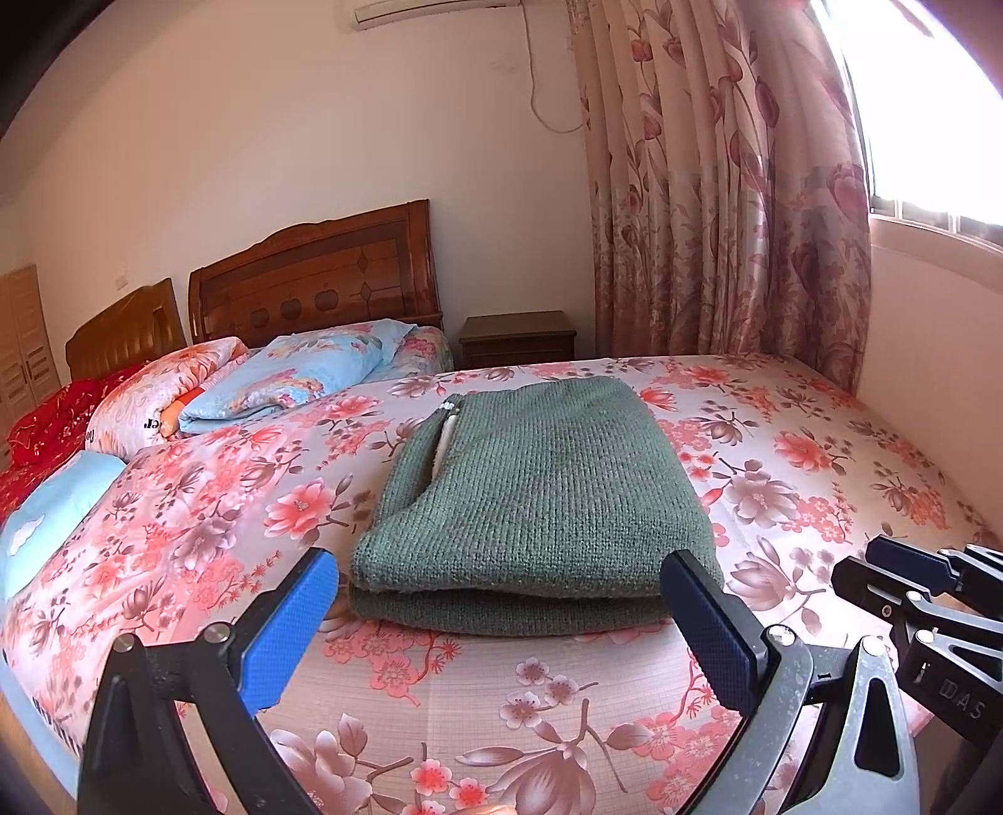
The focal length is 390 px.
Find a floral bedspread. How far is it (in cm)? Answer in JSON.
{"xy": [388, 717], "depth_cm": 16.4}
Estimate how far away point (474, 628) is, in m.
0.20
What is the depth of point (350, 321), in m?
1.69
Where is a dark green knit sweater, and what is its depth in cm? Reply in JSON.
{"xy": [551, 513], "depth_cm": 19.9}
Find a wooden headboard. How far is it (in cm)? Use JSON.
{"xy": [360, 267], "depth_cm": 158.0}
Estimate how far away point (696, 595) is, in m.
0.08
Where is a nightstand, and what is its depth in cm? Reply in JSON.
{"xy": [493, 340], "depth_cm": 152.0}
